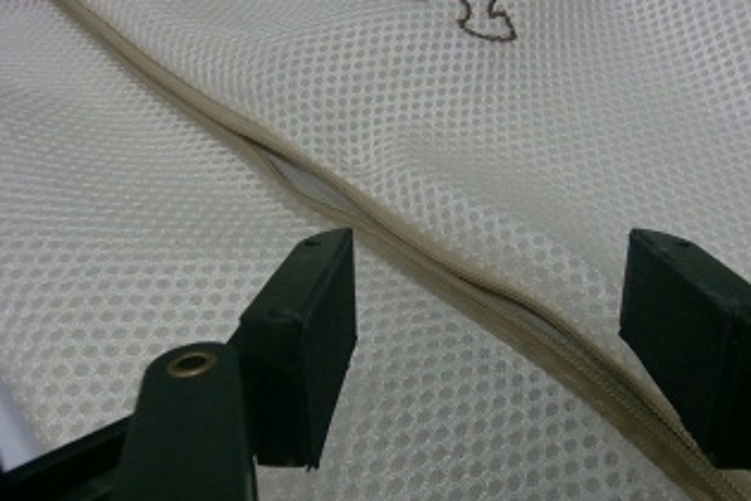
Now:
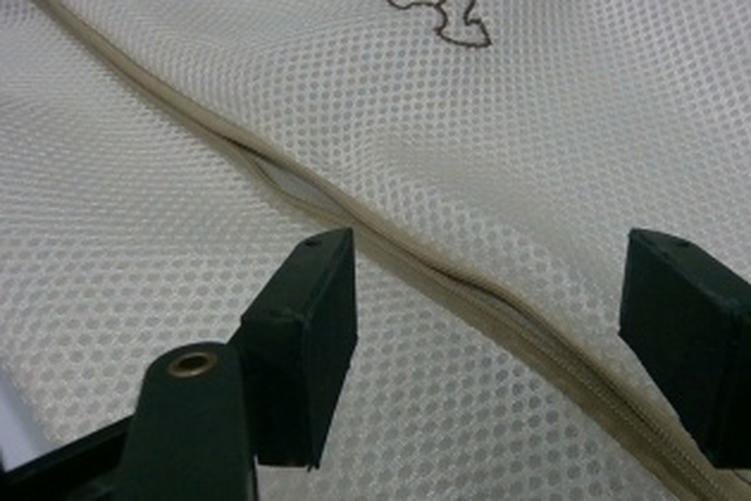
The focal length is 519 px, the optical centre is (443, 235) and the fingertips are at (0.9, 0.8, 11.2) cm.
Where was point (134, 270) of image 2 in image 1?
[142, 276]
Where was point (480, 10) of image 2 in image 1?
[505, 2]
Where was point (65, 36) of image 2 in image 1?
[69, 24]
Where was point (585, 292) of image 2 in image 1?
[605, 292]
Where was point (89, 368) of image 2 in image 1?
[95, 382]
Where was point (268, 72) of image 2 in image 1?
[283, 65]
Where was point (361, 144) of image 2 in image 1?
[380, 142]
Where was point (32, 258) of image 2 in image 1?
[34, 262]
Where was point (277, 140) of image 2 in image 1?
[293, 136]
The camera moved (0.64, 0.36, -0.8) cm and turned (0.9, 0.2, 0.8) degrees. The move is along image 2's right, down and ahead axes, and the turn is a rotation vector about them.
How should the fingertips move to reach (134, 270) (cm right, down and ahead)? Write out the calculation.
Match in image 1: (142, 276)
Lens distortion: small, but the point shifts too little to triangulate reliably
Depth ≈ 13.8 cm
Right of the camera = (x - centre x) * depth / focal length = (134 - 443) * 13.8 / 519 = -8.2 cm
Down from the camera = (y - centre y) * depth / focal length = (270 - 235) * 13.8 / 519 = 0.9 cm
Offset = (right, down, depth) - fingertips = (-8.2, 0.9, 13.8) - (0.9, 0.8, 11.2) = (-9.1, 0.1, 2.6) cm
Is that point where the fingertips would close? no
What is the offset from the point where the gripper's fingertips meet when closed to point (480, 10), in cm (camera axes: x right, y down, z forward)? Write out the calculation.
Match in image 1: (505, 2)
Lens distortion: small
With the camera's turn undone = (505, 2) rotated by (-0.9, -0.2, -0.8) degrees = (500, 11)
Shift in x = 500 - 480 = 20 px
Pixels from centre = 500 - 443 = 57 px
Depth = (focal length * move right - pixels from centre * move ahead) / shift = (519 * 0.64 - 57 * (-0.8)) / 20 = (332.16 - (-45.6)) / 20 = 377.76 / 20 = 18.9 cm
Right of the camera = (x - centre x) * depth / focal length = (480 - 443) * 18.9 / 519 = 1.3 cm
Down from the camera = (y - centre y) * depth / focal length = (10 - 235) * 18.9 / 519 = -8.2 cm
Offset = (right, down, depth) - fingertips = (1.3, -8.2, 18.9) - (0.9, 0.8, 11.2) = (0.4, -9.0, 7.7) cm
Is that point where the fingertips would close? no
